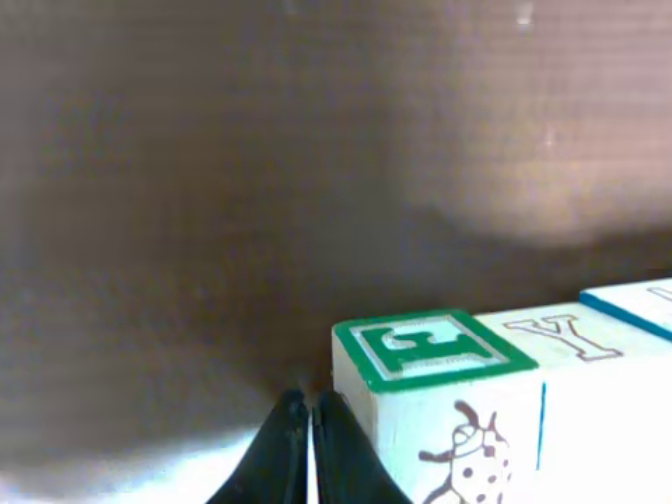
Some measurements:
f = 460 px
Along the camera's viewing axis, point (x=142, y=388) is 90 millimeters out.
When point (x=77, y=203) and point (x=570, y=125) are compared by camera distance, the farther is point (x=570, y=125).
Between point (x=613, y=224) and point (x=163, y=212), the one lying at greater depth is point (x=613, y=224).
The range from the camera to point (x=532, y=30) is 99 millimeters.
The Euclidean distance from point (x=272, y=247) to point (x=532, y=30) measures 73 millimeters.
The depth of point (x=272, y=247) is 92 millimeters.
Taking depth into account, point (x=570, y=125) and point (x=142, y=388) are 109 millimeters apart.
